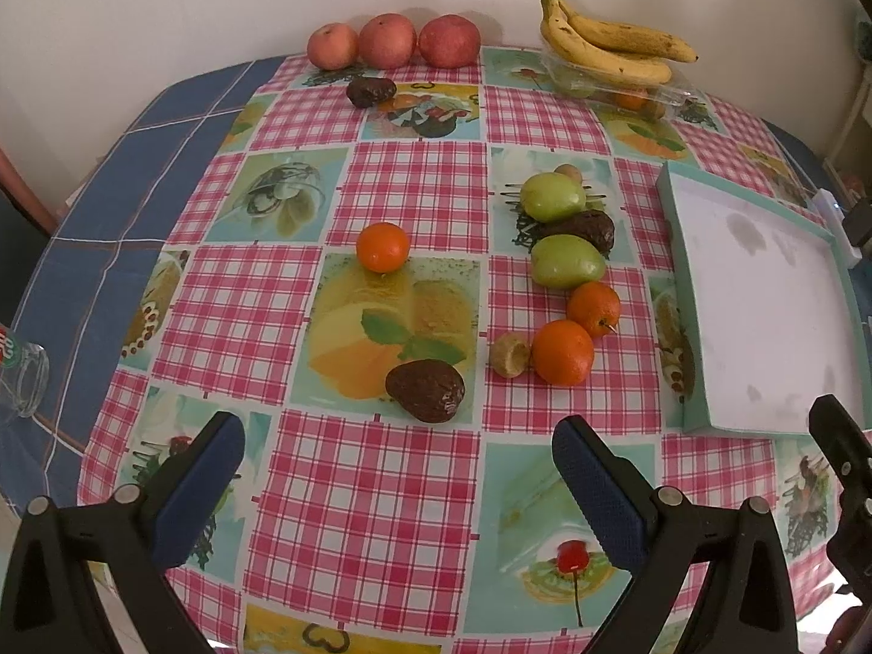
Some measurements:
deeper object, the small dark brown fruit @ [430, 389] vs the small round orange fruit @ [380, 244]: small round orange fruit
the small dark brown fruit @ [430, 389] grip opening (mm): 39
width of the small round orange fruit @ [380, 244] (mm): 36
